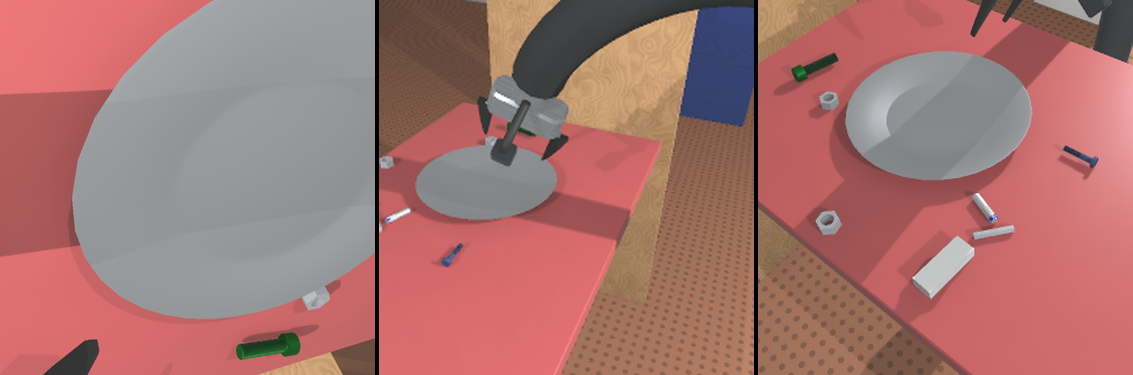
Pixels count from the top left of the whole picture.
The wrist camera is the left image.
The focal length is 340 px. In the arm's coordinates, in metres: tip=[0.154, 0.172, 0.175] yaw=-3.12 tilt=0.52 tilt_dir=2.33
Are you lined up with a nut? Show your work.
Nut: at (317, 301)
Going straight down, the gripper lands at: (178, 156)
Offset right in the picture ~ 0.119 m
Offset up in the picture ~ -0.219 m
Picture right, in the arm's axes = (cos(yaw), sin(yaw)) = (cos(-3.12), sin(-3.12)) = (-1.000, -0.022)
Picture up, in the arm's axes = (-sin(yaw), cos(yaw)) = (0.022, -1.000)
Move = offset right * picture right + offset up * picture up = 0.119 * (-1.000, -0.022) + (-0.219) * (0.022, -1.000) = (-0.124, 0.216) m
Goal = tip + move = (0.154, 0.172) + (-0.124, 0.216) = (0.030, 0.388) m
Distance to move = sqrt((-0.124)**2 + 0.216**2) = 0.249 m
Lined up (within 0.02 m)? 0.249 >= 0.02, so no
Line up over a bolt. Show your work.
Bolt: at (270, 347)
Going straight down, the gripper lands at: (178, 156)
Offset right in the picture ~ 0.065 m
Offset up in the picture ~ -0.272 m
Picture right, in the arm's axes = (cos(yaw), sin(yaw)) = (cos(-3.12), sin(-3.12)) = (-1.000, -0.022)
Picture up, in the arm's axes = (-sin(yaw), cos(yaw)) = (0.022, -1.000)
Move = offset right * picture right + offset up * picture up = 0.065 * (-1.000, -0.022) + (-0.272) * (0.022, -1.000) = (-0.071, 0.271) m
Goal = tip + move = (0.154, 0.172) + (-0.071, 0.271) = (0.083, 0.443) m
Distance to move = sqrt((-0.071)**2 + 0.271**2) = 0.280 m
Lined up before moving (within 0.02 m)? 0.280 >= 0.02, so no
